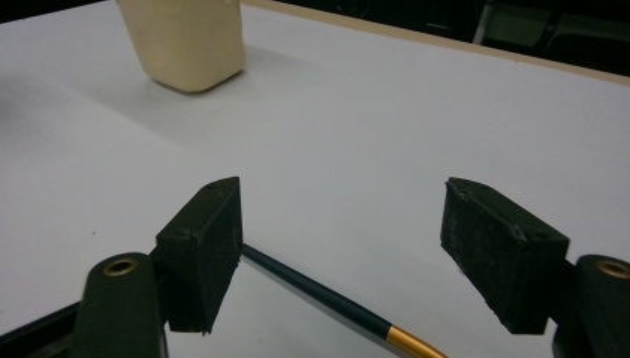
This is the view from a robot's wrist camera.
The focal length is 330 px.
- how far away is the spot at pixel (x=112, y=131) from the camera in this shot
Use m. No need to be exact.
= 0.27
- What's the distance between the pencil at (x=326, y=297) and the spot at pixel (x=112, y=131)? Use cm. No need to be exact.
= 23
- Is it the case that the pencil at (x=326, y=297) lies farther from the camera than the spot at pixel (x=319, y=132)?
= No
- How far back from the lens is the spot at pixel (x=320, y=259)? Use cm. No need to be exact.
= 18
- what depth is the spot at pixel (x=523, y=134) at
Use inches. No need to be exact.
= 10
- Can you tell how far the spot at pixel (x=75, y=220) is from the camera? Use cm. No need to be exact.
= 20
